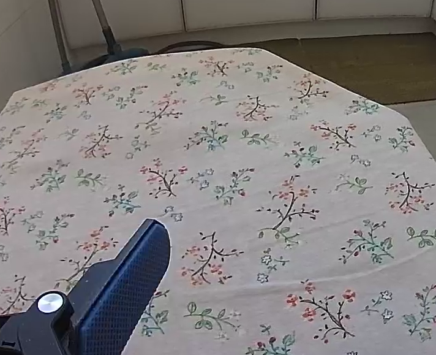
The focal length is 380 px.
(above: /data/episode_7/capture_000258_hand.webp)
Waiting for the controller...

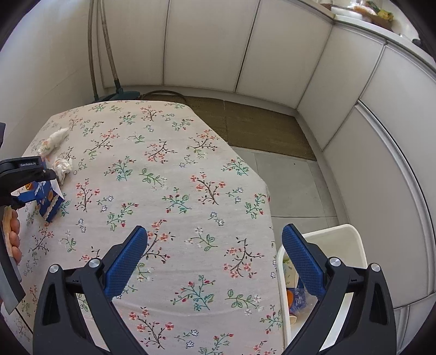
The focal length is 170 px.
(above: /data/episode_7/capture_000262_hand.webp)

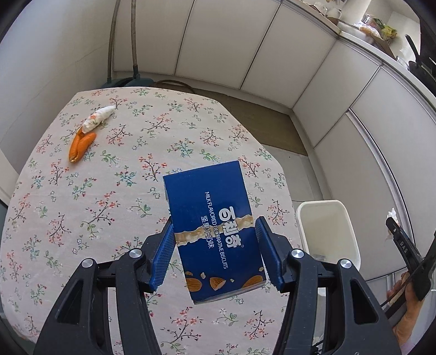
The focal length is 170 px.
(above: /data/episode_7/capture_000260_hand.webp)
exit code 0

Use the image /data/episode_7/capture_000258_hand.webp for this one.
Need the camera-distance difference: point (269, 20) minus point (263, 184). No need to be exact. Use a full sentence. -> The distance from the camera to point (269, 20) exceeds that to point (263, 184) by 68 cm.
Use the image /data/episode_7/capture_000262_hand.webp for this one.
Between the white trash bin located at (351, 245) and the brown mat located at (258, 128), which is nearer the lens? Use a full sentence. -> Of the brown mat located at (258, 128) and the white trash bin located at (351, 245), nearest the camera position is the white trash bin.
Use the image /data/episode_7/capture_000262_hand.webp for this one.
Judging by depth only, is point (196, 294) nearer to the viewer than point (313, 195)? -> yes
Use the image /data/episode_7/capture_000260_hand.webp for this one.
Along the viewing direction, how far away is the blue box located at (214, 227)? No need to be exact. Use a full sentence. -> Seen from the camera, the blue box located at (214, 227) lies at a depth of 10 cm.
